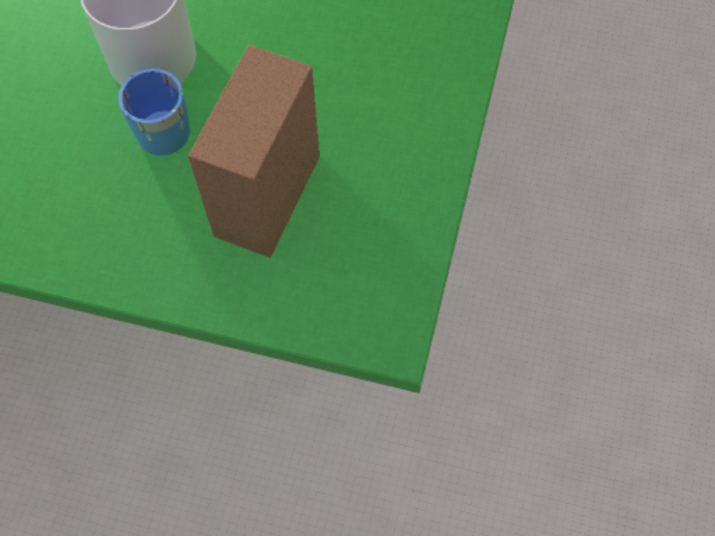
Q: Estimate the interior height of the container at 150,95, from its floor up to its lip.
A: 6.8 centimetres.
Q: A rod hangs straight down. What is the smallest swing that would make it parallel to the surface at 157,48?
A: 1 degree.
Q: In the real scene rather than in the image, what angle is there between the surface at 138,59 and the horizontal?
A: 89 degrees.
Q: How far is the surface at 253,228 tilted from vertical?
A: 0 degrees.
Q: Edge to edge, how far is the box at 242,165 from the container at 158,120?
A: 7.1 centimetres.
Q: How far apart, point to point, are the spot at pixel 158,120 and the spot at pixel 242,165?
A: 17.1 centimetres.
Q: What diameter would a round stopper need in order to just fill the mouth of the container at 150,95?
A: 5.7 centimetres.
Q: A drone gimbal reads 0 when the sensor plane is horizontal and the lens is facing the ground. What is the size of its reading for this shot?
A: 24 degrees.
